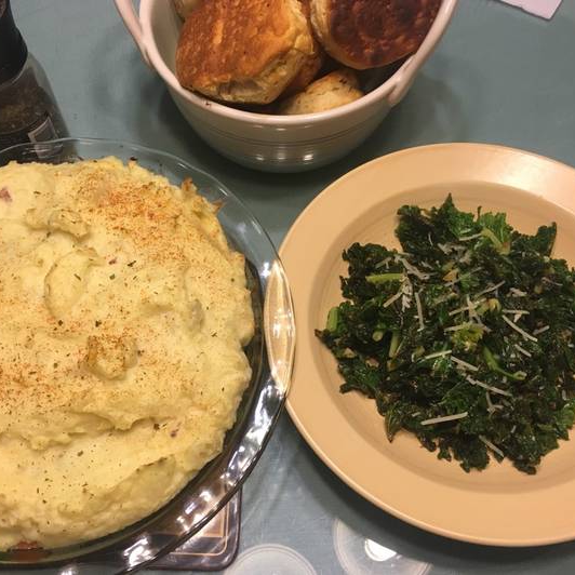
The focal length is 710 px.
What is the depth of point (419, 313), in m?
0.462
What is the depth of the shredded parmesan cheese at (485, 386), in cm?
44.1
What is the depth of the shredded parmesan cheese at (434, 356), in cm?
44.7
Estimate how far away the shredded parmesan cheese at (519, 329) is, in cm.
45.9
